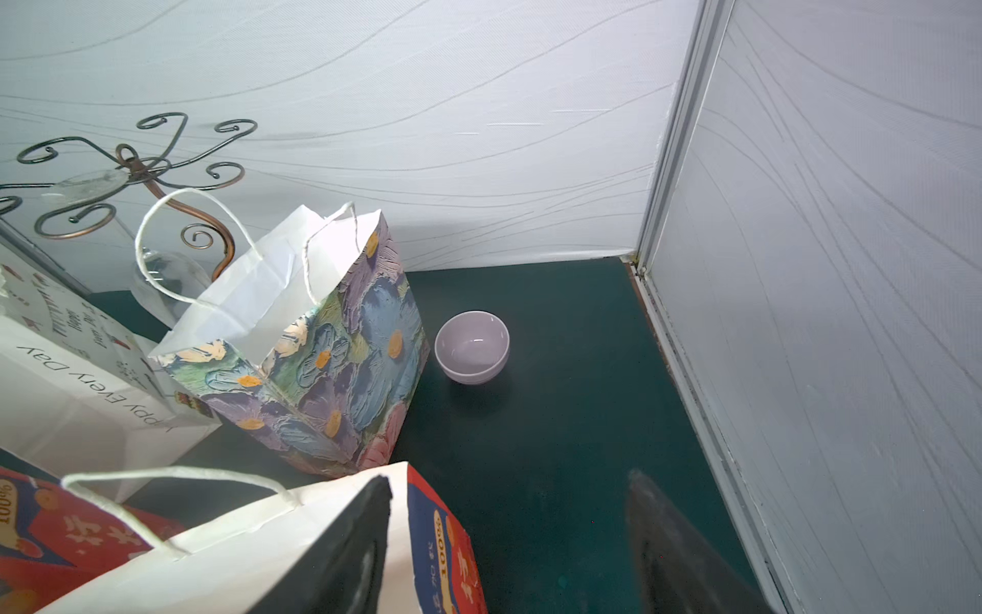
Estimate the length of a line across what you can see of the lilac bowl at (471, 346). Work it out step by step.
Real size ≈ 12.2 cm
Edges: (472, 310), (472, 385)
Apparent size = 385 - 310 = 75 px
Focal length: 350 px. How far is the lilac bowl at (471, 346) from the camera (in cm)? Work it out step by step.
Distance = focal length × real size / apparent size = 350 × 12.2 / 75 = 56.9 cm
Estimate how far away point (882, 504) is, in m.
0.293
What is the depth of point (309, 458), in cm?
40.8
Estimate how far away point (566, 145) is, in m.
0.595
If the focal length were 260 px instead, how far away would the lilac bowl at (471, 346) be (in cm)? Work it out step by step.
Distance = focal length × real size / apparent size = 260 × 12.2 / 75 = 42.3 cm
